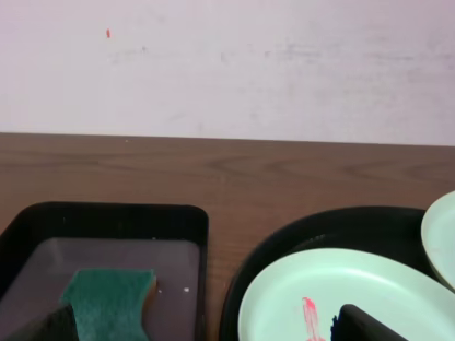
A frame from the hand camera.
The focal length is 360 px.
From the viewpoint of the camera, is the sponge at (111, 321) to the right or left of the tray at (346, 223)? -> left
For the tray at (346, 223) to reach the sponge at (111, 321), which depth direction relative to the camera is needed: farther or closer? -> closer
Ignoring left and right, is the tray at (346, 223) up or down from the sponge at (111, 321) in the picture? -> up
